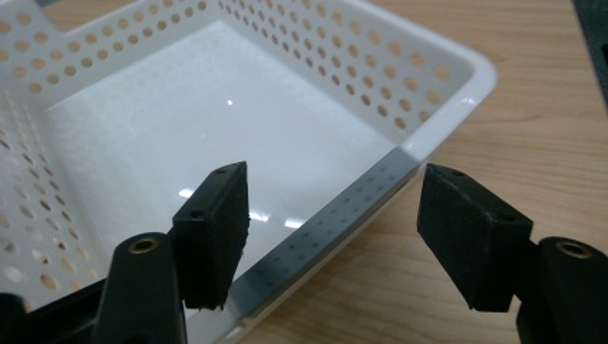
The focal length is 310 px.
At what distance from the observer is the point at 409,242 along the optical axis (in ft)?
0.591

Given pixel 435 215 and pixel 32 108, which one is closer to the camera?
pixel 435 215

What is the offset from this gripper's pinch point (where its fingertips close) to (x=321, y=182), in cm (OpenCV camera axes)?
(0.3, 0.0, 8.4)

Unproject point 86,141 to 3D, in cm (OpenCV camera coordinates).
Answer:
(-17.2, -2.4, 24.5)

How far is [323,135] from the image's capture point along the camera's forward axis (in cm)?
21.7

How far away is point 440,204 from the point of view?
3.39 inches

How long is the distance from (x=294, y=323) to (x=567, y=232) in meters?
0.159

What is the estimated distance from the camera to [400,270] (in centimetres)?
17.2

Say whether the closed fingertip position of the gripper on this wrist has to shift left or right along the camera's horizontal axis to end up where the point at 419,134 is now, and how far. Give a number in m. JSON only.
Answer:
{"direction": "right", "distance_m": 0.035}

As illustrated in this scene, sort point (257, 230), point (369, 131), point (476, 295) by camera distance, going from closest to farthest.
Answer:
1. point (476, 295)
2. point (257, 230)
3. point (369, 131)

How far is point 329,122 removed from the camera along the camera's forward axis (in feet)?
0.735

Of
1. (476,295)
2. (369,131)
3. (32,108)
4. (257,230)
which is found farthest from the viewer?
(32,108)

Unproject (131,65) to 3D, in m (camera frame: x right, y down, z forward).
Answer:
(-0.162, -0.100, 0.291)

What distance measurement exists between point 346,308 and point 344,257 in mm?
28

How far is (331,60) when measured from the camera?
0.217 m

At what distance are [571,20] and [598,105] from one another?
10.7cm

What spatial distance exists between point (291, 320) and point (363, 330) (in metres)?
0.037

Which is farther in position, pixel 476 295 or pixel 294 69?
pixel 294 69

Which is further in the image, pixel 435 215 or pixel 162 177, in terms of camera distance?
pixel 162 177

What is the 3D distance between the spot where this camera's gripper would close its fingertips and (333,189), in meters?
0.083

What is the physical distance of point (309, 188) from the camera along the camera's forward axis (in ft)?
0.640

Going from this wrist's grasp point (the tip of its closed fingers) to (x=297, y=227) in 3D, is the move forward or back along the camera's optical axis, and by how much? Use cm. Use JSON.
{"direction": "forward", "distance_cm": 7.8}

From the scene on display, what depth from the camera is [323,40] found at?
0.213m

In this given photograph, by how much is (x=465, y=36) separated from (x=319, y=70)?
5.81 inches

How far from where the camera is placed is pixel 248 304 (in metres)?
0.078

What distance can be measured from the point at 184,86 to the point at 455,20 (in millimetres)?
255

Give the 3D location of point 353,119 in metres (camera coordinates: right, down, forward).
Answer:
(0.036, -0.038, 0.225)
